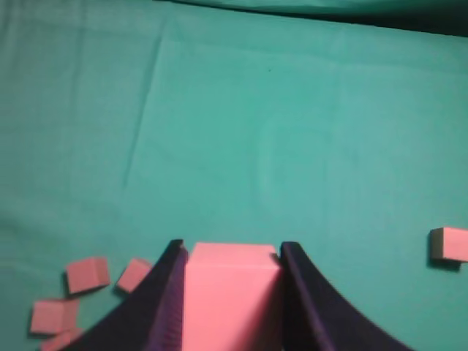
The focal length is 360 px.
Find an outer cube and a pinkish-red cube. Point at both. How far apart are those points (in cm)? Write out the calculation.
Outer cube: at (54, 316), depth ≈ 35.4 cm
Pinkish-red cube: at (139, 267), depth ≈ 36.1 cm
Difference in the image plane ≈ 9.3 cm
Depth difference = 36.1 - 35.4 = 0.7 cm
Distance = √(difference in the image plane² + depth difference²) = √(9.3² + 0.7²) = 9.3 cm
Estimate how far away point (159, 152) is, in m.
0.424
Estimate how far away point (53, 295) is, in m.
0.391
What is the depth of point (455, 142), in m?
0.393
